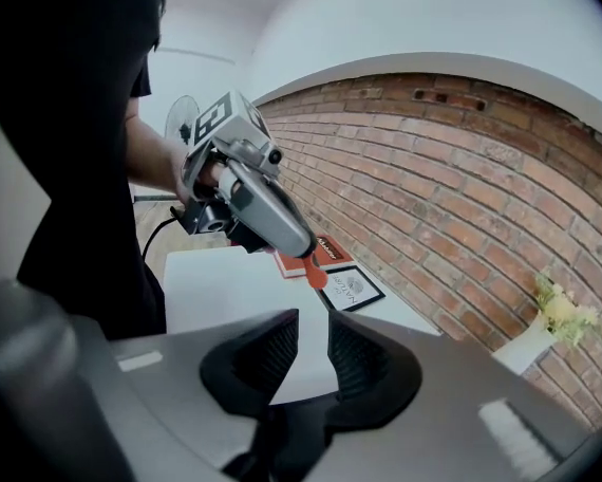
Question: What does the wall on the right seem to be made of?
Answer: The wall seems to be made of brick.

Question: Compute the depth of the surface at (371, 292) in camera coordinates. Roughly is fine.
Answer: Approximately 443mm.

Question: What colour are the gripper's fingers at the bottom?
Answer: The gripper's fingers are black.

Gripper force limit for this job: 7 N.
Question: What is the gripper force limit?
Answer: The gripper force limit is 7 N.

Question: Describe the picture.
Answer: A wide-angle view past dark gripper fingers shows a person in dark clothes holding a handheld device over a white surface, with some flat items and light flowers nearby.

